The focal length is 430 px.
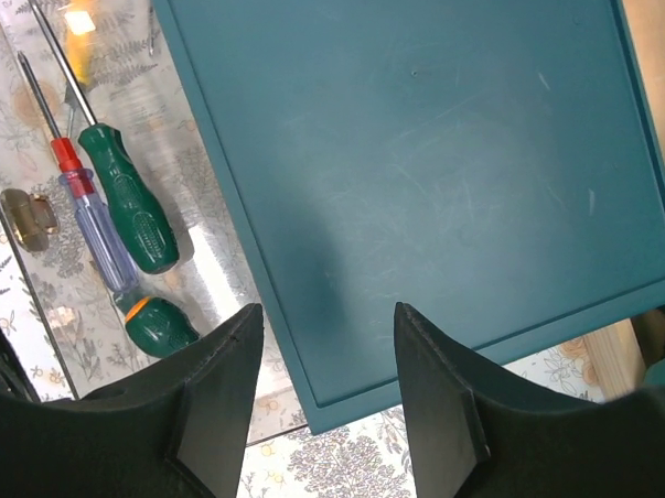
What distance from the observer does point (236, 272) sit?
14.99 inches

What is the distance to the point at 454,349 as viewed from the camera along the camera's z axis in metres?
0.100

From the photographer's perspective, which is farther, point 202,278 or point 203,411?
point 202,278

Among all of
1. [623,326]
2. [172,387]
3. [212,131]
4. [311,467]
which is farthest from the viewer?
[311,467]

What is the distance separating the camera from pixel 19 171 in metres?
0.361

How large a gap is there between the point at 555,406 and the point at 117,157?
27.2 cm

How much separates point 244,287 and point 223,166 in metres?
0.183

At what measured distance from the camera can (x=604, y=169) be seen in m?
0.234

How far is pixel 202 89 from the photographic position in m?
0.216

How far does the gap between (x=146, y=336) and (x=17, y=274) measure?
0.625 feet

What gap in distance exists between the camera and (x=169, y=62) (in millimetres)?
365

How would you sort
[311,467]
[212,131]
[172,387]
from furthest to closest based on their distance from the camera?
[311,467] → [212,131] → [172,387]

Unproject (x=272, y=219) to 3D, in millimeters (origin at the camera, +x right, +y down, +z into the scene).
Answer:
(-31, -15, 223)

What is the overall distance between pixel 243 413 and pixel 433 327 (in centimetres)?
5.6

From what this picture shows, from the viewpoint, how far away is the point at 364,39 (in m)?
0.220

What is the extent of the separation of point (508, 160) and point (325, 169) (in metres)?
0.097

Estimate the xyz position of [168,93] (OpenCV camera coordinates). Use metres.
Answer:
(-0.139, -0.132, 0.366)

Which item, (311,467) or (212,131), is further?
(311,467)

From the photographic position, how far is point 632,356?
360mm

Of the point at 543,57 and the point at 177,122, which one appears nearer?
the point at 543,57

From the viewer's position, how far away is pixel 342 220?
0.226 m

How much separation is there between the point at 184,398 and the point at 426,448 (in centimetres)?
5.7

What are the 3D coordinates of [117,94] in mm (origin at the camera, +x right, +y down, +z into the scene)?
(-181, -130, 363)
